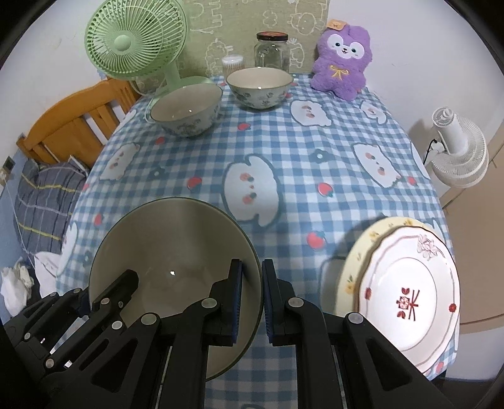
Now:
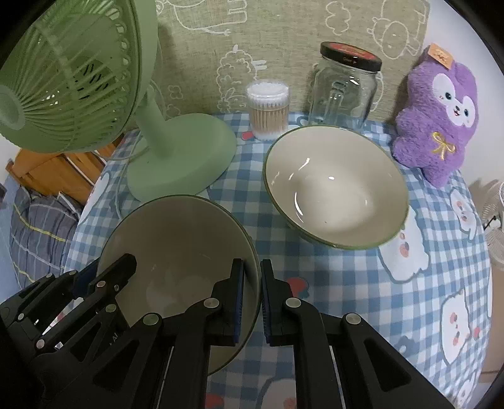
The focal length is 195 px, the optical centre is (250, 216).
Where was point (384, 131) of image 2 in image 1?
[308, 77]
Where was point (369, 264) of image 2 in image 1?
[286, 120]
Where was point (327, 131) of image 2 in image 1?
[258, 69]
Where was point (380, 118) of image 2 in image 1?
[306, 71]
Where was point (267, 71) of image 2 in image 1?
[233, 51]
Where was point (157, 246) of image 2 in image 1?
[178, 110]
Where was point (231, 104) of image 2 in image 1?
[213, 71]
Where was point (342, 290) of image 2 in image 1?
[269, 127]
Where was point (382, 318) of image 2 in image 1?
[298, 139]
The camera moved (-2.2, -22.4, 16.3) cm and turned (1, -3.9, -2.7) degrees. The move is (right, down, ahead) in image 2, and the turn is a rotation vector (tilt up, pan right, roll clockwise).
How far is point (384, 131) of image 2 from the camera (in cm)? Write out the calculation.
Same point in image 1: (308, 77)
Lens distortion: too large to triangulate
Estimated depth ≈ 25.4 cm
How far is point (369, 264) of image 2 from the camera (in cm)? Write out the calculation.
Same point in image 1: (286, 120)
Lens distortion: too large to triangulate
Estimated depth ≈ 16.8 cm
